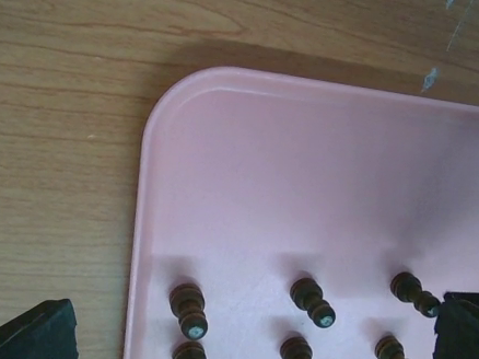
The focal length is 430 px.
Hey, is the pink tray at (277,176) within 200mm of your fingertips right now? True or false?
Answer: true
